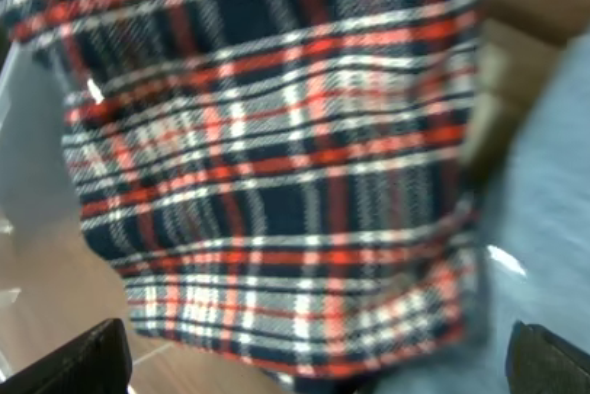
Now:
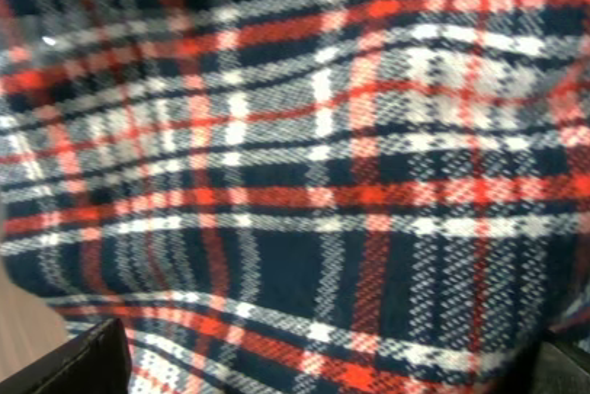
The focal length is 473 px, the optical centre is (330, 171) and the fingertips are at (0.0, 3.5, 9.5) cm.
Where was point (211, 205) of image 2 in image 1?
[226, 177]
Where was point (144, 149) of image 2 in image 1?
[176, 146]
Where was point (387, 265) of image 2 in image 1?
[343, 193]
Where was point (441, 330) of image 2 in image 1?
[378, 221]
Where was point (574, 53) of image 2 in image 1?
[428, 63]
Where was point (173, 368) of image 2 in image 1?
[213, 290]
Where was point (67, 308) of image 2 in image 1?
[126, 267]
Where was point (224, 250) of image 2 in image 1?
[238, 206]
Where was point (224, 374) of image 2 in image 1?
[253, 281]
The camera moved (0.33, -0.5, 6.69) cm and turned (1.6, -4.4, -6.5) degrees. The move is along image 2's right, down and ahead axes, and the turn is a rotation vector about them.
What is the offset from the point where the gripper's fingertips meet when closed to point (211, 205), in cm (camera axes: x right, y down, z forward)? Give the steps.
Match in image 1: (226, 177)
Lens distortion: small
Corrected for the turn = (226, 177) rotated by (-1.6, 4.4, 6.5) degrees = (263, 180)
Parallax in x = 263 - 211 = 52 px
Pixels from centre = 263 - 330 = -67 px
Depth = (focal length * move right - pixels from centre * move ahead) / parallax = (473 * 0.33 - (-67) * 6.69) / 52 = (156.09 - (-448.23)) / 52 = 604.32 / 52 = 11.6 cm
Right of the camera = (x - centre x) * depth / focal length = (211 - 330) * 11.6 / 473 = -2.9 cm
Down from the camera = (y - centre y) * depth / focal length = (205 - 171) * 11.6 / 473 = 0.8 cm
From the fingertips = (right, down, depth) - fingertips = (-2.9, 0.8, 11.6) - (0.0, 3.5, 9.5) = (-2.9, -2.7, 2.1) cm
If I closed now, would that point be between the fingertips? no
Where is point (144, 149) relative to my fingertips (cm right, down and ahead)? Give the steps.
Match in image 1: (176, 146)
Lens distortion: small
Corrected for the turn = (176, 146) rotated by (-1.6, 4.4, 6.5) degrees = (218, 145)
Parallax in x = 218 - 144 = 74 px
Pixels from centre = 218 - 330 = -112 px
Depth = (focal length * move right - pixels from centre * move ahead) / parallax = (473 * 0.33 - (-112) * 6.69) / 74 = (156.09 - (-749.28)) / 74 = 905.37 / 74 = 12.2 cm
Right of the camera = (x - centre x) * depth / focal length = (144 - 330) * 12.2 / 473 = -4.8 cm
Down from the camera = (y - centre y) * depth / focal length = (149 - 171) * 12.2 / 473 = -0.6 cm
From the fingertips = (right, down, depth) - fingertips = (-4.8, -0.6, 12.2) - (0.0, 3.5, 9.5) = (-4.8, -4.1, 2.7) cm
If I closed now, would that point be between the fingertips? no
